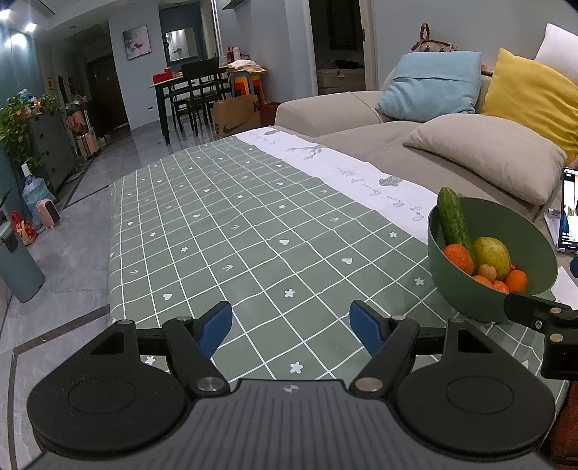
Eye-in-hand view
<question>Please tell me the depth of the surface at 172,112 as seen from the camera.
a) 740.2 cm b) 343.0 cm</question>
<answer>b</answer>
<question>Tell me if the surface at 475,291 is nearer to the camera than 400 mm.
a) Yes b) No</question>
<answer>a</answer>
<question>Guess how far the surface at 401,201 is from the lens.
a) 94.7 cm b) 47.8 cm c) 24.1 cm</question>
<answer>b</answer>
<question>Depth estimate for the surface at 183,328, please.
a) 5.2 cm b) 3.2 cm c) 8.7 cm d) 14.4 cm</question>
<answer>c</answer>
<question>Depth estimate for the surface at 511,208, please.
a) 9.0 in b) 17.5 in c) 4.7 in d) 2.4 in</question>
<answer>b</answer>
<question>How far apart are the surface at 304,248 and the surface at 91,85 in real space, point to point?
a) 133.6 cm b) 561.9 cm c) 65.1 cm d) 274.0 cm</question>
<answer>b</answer>
